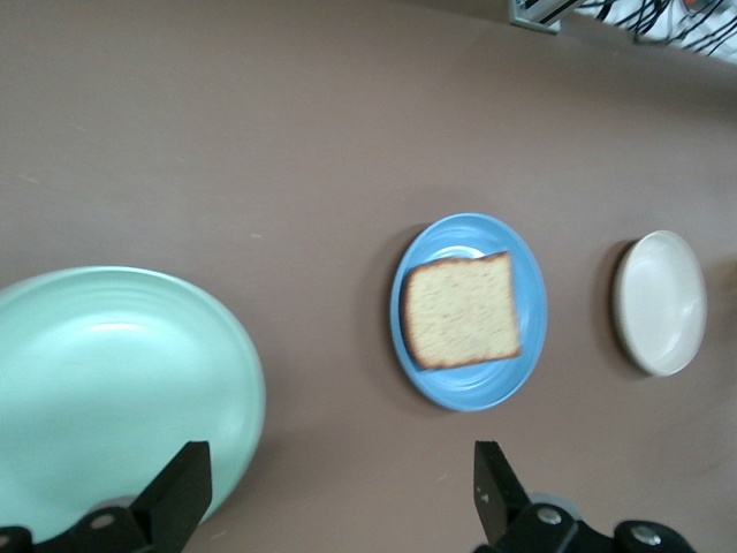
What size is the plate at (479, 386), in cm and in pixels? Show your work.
True size ≈ 19.8 cm
Edge pixels: (468, 213), (468, 410)
Size in pixels = 410 - 213 = 197 px
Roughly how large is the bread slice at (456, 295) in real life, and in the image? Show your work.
True size ≈ 10.5 cm
Edge pixels: (452, 258), (464, 364)
Size in pixels = √((464 - 452)² + (364 - 258)²) = 107 px
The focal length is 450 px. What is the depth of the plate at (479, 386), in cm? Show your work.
Depth = focal length × true size / size in pixels = 450 × 19.8 / 197 = 45.2 cm
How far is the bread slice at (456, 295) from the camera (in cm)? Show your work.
Depth = focal length × true size / size in pixels = 450 × 10.5 / 107 = 44.2 cm
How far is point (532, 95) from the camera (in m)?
0.545
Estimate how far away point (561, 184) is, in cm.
56.2
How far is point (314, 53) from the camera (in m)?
0.406
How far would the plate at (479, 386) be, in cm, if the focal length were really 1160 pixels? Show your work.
Depth = focal length × true size / size in pixels = 1160 × 19.8 / 197 = 116.6 cm
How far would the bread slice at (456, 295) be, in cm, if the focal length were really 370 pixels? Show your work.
Depth = focal length × true size / size in pixels = 370 × 10.5 / 107 = 36.3 cm
